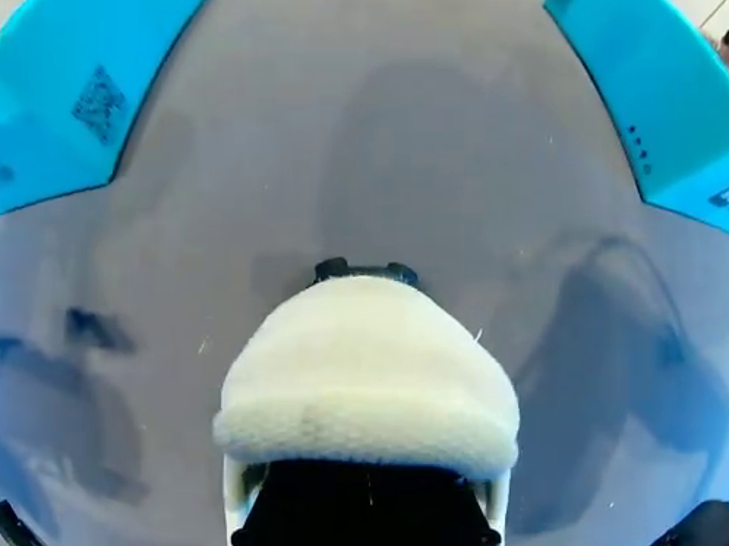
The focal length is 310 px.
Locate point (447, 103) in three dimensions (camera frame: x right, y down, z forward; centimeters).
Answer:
(5.4, -11.2, 17.6)

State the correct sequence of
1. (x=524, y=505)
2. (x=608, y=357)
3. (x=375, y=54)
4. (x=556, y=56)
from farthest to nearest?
(x=556, y=56) → (x=375, y=54) → (x=608, y=357) → (x=524, y=505)

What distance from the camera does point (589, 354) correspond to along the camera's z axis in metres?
0.150

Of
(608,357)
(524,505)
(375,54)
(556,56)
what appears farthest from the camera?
(556,56)

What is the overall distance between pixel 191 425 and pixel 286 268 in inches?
3.89

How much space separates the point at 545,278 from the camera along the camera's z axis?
0.157 metres

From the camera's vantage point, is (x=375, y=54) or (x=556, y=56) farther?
(x=556, y=56)

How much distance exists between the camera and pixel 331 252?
0.494 ft

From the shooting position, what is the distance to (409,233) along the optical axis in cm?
15.6

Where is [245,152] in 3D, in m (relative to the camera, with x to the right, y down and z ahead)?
(-0.069, -0.069, 0.159)

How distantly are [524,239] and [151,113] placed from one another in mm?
266

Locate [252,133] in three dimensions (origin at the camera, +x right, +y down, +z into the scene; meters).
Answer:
(-0.067, -0.083, 0.162)

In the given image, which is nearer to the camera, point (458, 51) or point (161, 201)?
point (161, 201)

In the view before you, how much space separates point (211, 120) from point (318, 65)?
82mm

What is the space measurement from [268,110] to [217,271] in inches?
4.07

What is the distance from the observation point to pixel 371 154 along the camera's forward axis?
6.43 inches

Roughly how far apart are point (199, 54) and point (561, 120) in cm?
29.3

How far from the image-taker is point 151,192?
0.496 ft

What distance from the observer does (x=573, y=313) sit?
0.154m

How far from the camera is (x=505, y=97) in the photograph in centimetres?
18.3

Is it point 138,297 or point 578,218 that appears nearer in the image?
point 138,297

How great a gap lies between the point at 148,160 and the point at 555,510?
1.163 feet

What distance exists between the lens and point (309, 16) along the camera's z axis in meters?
0.190
